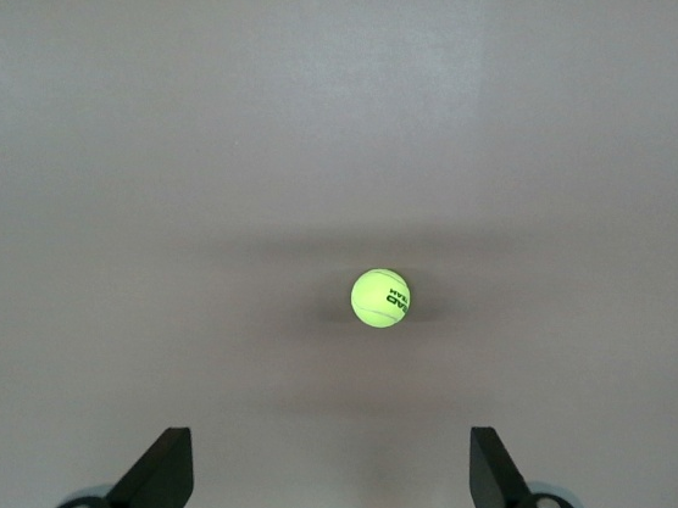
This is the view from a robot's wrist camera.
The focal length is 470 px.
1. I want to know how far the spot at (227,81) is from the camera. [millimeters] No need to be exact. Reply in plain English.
About 484 mm.
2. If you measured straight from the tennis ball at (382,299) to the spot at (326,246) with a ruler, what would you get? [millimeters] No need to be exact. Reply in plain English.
Around 93 mm, point to point.
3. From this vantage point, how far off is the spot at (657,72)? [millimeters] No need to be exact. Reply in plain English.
442 mm.
